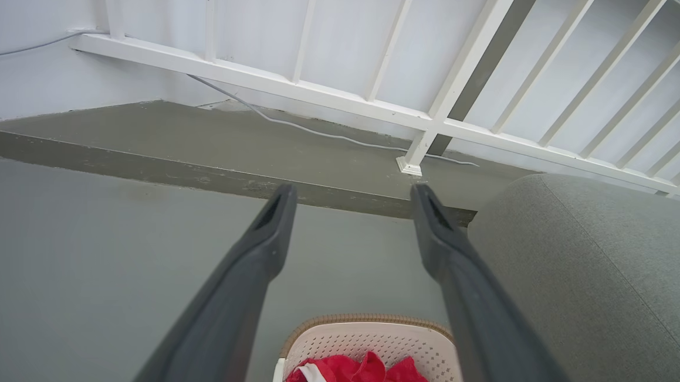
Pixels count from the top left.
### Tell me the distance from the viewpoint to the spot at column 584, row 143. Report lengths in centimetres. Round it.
The camera is 94 centimetres from the spot at column 584, row 143.

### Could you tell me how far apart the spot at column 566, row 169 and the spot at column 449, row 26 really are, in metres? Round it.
I get 0.63 metres.

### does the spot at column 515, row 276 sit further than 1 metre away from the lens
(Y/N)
N

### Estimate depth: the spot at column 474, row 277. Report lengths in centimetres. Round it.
Approximately 7 centimetres.

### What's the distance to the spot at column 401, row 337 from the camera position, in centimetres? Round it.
Somewhere near 46 centimetres.

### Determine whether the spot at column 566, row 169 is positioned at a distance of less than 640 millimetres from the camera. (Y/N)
N

